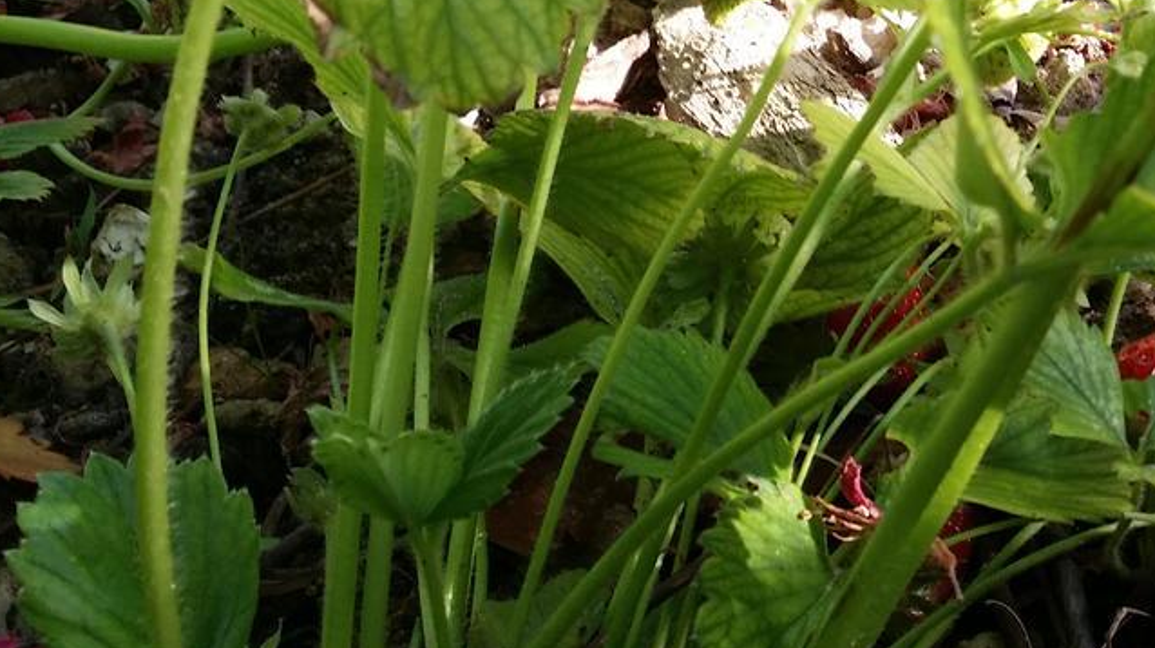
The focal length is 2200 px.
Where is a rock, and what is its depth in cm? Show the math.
Location: (737, 71)
Opposite edges: (656, 28), (859, 114)
Apparent size = sqrt((859 - 656)**2 + (114 - 28)**2) = 220 px
Actual size ~ 3.5 cm
Depth = focal length * actual size / apparent size = 2200 * 3.5 / 220 = 35.0 cm
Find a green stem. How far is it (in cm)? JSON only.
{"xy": [906, 542], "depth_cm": 20.8}
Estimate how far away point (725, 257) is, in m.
0.269
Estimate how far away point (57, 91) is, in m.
0.340
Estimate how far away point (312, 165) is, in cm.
33.2
